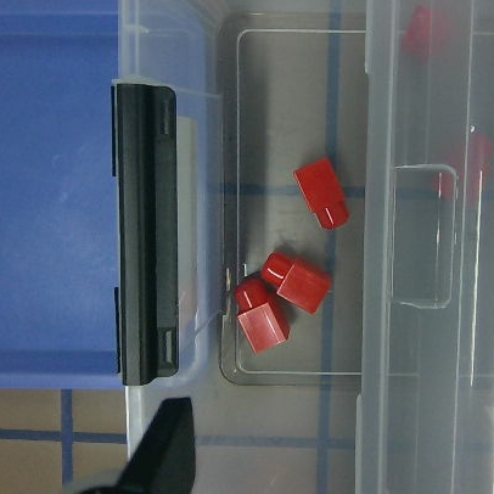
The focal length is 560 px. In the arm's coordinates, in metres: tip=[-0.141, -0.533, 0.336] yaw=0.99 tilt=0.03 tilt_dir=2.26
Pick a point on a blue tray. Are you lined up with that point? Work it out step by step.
Blue tray: at (21, 214)
Spot straight below the gripper: (331, 238)
Error right in the picture ≈ -0.273 m
Error up in the picture ≈ 0.026 m
Picture right, in the arm's axes = (cos(yaw), sin(yaw)) = (cos(0.99), sin(0.99)) = (0.549, 0.836)
Picture up, in the arm's axes = (-sin(yaw), cos(yaw)) = (-0.836, 0.549)
Move = error right · picture right + error up · picture up = -0.273 · (0.549, 0.836) + 0.026 · (-0.836, 0.549) = (-0.172, -0.214) m
Goal = tip + move = (-0.141, -0.533) + (-0.172, -0.214) = (-0.313, -0.747) m
Distance to move = √((-0.172)² + (-0.214)²) = 0.275 m
Lined up (within 0.02 m)? 0.275 ≥ 0.02, so no
